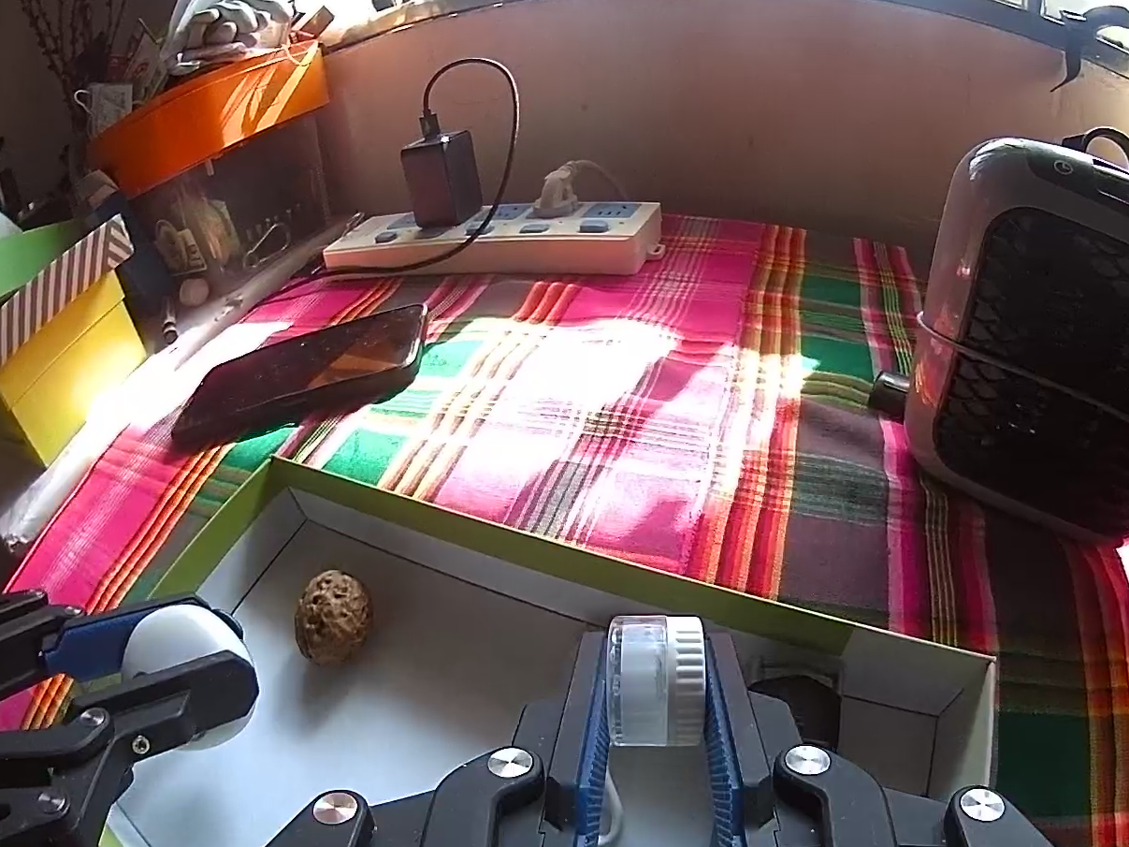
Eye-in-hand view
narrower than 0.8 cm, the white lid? no
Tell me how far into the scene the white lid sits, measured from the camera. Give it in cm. 10.5
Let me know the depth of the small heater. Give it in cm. 13.2
